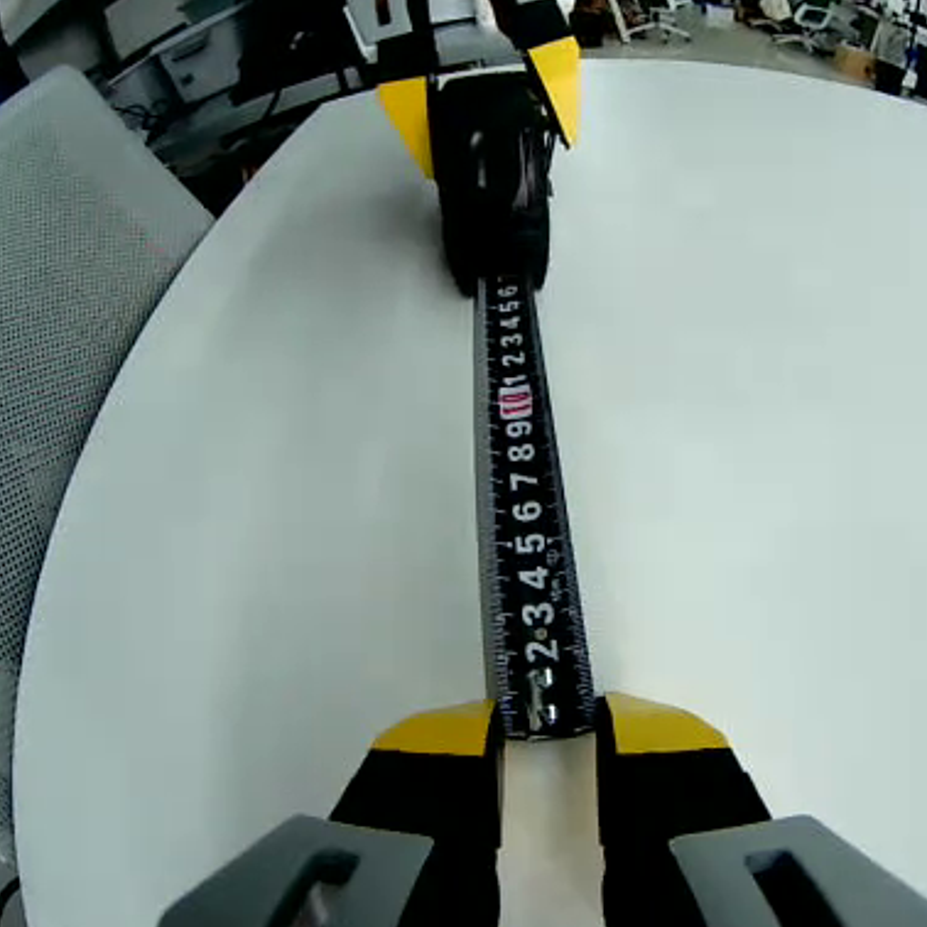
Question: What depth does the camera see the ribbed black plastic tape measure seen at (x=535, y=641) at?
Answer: Maybe 12.2 cm.

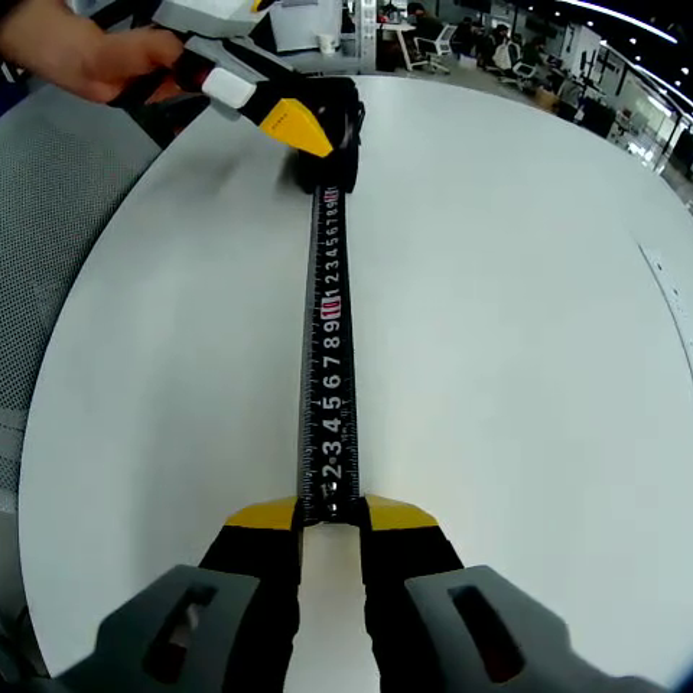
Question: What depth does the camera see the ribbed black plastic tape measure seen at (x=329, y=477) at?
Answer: Maybe 11.5 cm.

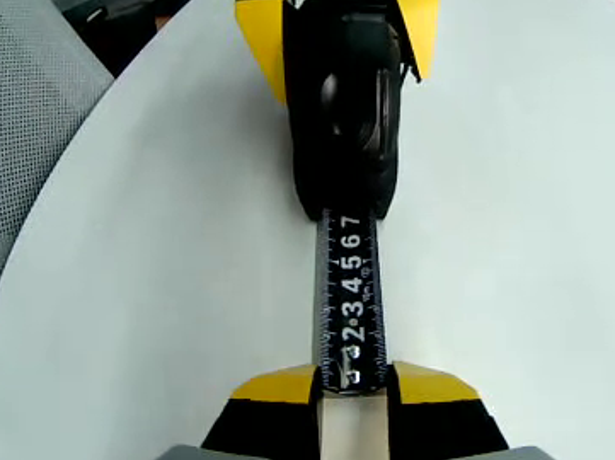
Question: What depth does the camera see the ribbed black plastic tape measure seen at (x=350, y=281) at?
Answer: Maybe 13.4 cm.

